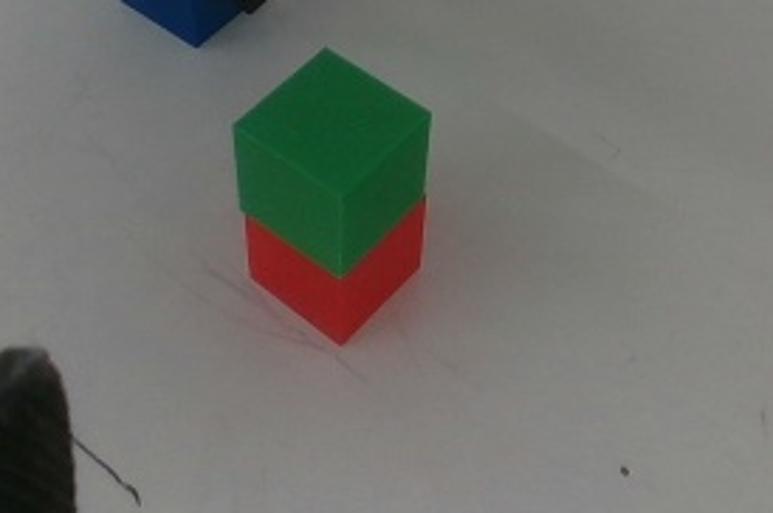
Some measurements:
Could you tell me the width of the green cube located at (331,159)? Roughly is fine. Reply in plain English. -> From the image, the width of the green cube located at (331,159) is estimated at 0.07m.
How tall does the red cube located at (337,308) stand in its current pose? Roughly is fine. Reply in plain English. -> In this pose, the height of the red cube located at (337,308) is 0.04m.
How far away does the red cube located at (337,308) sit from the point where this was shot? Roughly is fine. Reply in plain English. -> Relative to the camera, the red cube located at (337,308) sits at a depth of 0.49m.
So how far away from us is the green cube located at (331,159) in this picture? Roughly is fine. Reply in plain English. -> In camera coordinates, the green cube located at (331,159) has a depth of 0.44m.
